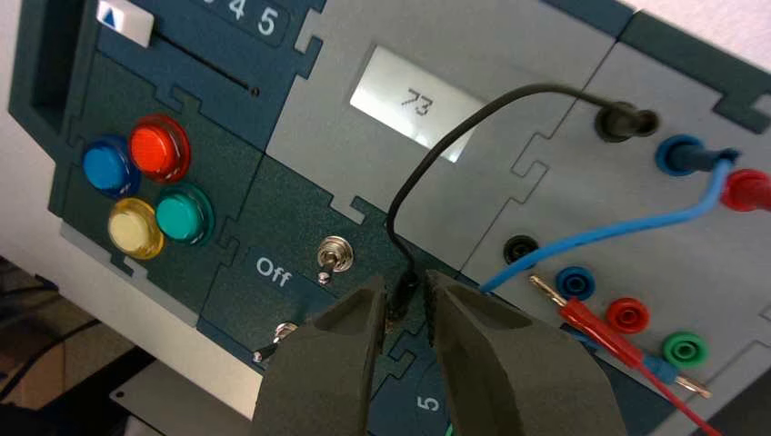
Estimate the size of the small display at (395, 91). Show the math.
Physical span ≈ 4.2 cm
Endpoints: (363, 73), (455, 125)
Apparent span = sqrt((455 - 363)^2 + (125 - 73)^2) = 106 px
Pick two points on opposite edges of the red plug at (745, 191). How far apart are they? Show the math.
Physical span ≈ 1.4 cm
Endpoints: (745, 169), (745, 211)
Apparent span = 211 - 169 = 42 px
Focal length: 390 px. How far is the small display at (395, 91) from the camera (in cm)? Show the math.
Depth = focal length * physical span / apparent span = 390 * 4.2 / 106 = 15.5 cm
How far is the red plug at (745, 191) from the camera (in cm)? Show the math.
Depth = focal length * physical span / apparent span = 390 * 1.4 / 42 = 13.0 cm
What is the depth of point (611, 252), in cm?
14.4
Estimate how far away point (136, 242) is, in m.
0.196
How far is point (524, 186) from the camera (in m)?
0.147
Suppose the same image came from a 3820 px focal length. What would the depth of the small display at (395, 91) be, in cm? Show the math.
Depth = focal length * physical span / apparent span = 3820 * 4.2 / 106 = 151.4 cm
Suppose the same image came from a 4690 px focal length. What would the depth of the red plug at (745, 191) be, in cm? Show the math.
Depth = focal length * physical span / apparent span = 4690 * 1.4 / 42 = 156.3 cm
